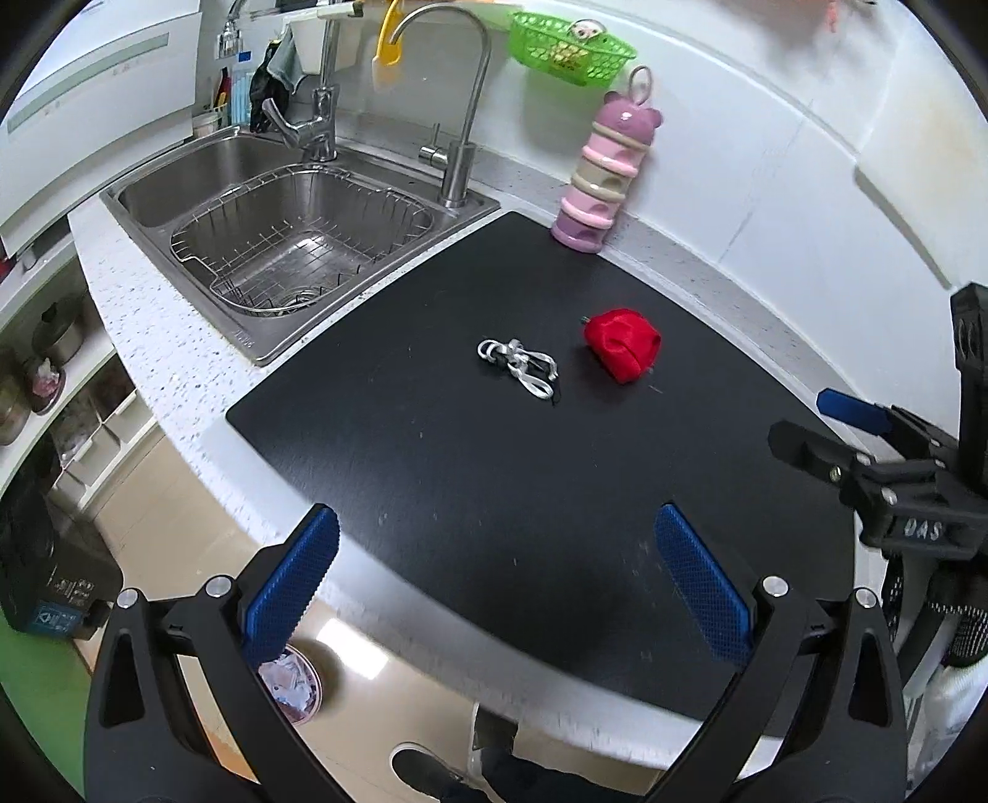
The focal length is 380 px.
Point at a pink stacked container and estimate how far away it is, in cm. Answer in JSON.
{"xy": [602, 180], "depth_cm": 38.8}
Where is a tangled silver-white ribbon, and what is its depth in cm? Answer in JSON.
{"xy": [519, 365], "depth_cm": 31.8}
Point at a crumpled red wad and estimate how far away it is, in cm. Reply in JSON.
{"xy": [622, 343], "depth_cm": 31.5}
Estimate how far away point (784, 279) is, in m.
0.395
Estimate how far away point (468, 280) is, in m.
0.377
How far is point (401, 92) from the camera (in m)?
0.478
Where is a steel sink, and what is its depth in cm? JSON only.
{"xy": [289, 235], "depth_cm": 53.4}
